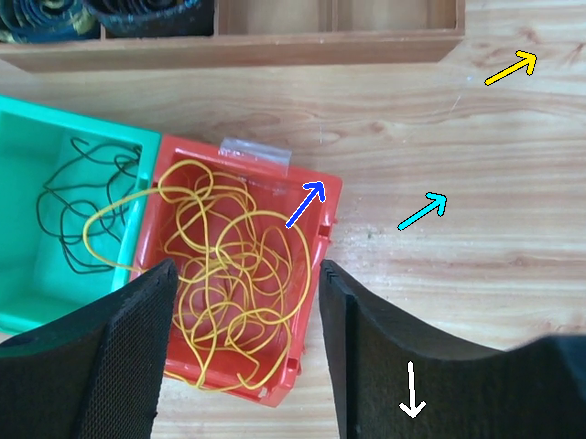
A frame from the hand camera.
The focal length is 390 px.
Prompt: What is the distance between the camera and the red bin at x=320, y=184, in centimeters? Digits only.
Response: 25.1

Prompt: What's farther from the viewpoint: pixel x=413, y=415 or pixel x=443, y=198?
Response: pixel x=443, y=198

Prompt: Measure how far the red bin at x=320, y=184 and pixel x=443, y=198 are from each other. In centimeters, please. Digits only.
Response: 13.2

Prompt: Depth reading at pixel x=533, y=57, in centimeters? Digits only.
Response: 32.6

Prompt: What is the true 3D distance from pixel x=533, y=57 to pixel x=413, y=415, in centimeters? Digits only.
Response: 35.6

